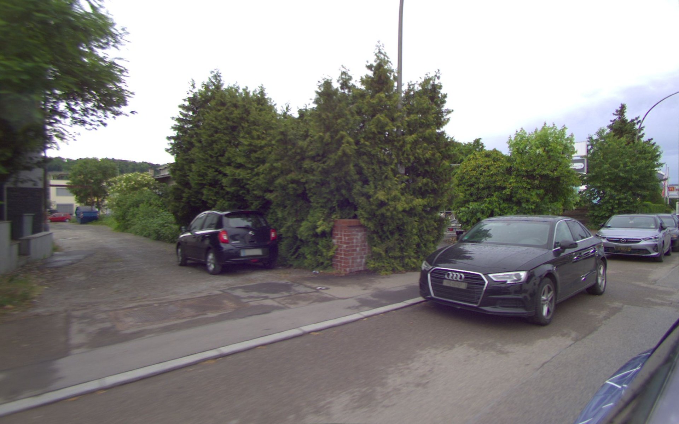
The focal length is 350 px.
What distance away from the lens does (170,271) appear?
8.53 m

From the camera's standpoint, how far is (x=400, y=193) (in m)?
7.86

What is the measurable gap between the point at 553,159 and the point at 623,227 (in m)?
3.54

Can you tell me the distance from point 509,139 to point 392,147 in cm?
930

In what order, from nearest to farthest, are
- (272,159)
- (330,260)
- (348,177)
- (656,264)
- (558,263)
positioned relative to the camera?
(558,263) → (348,177) → (330,260) → (272,159) → (656,264)

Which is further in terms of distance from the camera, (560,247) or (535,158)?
(535,158)

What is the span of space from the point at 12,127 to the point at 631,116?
47.3 m

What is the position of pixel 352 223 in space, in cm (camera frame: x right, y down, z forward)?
(39, 32, 774)

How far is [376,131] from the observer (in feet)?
25.8

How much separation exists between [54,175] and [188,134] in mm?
80329

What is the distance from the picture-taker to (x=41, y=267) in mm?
10017

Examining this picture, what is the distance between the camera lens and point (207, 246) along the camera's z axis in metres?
8.20

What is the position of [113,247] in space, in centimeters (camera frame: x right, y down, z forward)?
(-1056, 183, 1672)

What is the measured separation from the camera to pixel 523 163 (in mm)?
14096

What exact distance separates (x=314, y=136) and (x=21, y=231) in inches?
459

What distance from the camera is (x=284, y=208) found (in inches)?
379

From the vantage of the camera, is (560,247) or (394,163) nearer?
(560,247)

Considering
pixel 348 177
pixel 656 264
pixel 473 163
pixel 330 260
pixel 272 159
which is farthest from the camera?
pixel 473 163

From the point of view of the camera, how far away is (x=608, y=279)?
297 inches

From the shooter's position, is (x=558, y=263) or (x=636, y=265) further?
(x=636, y=265)

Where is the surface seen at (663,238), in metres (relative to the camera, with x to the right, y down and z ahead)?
(9.77, 0.88, 10.43)

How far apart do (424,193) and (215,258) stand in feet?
17.3

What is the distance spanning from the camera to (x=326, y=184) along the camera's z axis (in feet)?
26.7
